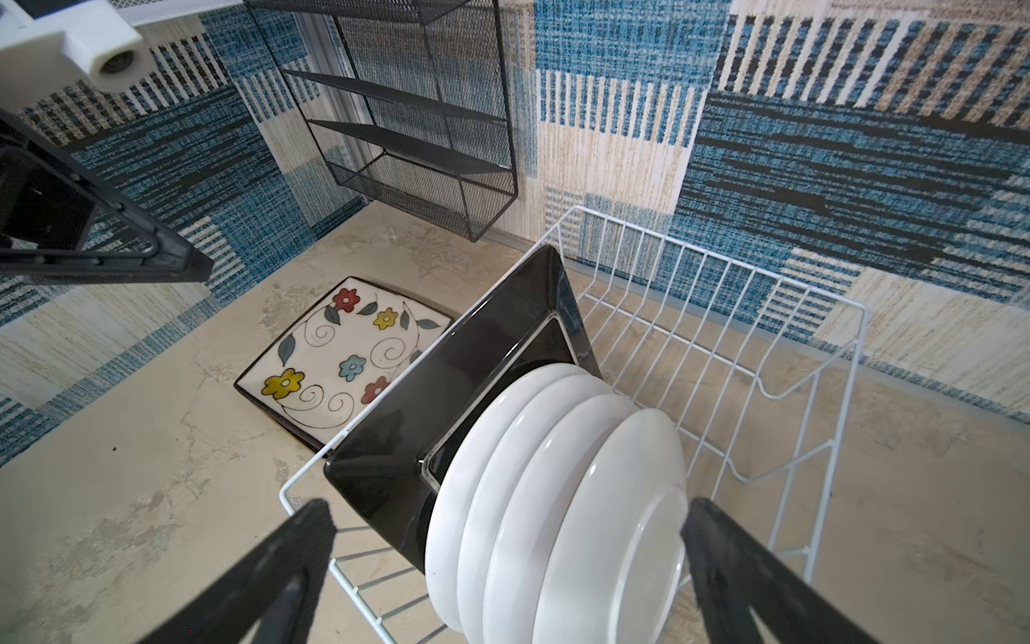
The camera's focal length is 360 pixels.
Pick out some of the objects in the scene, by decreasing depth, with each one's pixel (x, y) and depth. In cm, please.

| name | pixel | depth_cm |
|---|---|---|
| floral square plate | [341, 353] | 47.9 |
| white wire dish rack | [754, 368] | 45.0 |
| white plate | [450, 511] | 21.4 |
| white plate | [500, 477] | 20.6 |
| black square plate | [389, 468] | 20.3 |
| white plate | [531, 522] | 19.2 |
| white plate | [614, 567] | 18.8 |

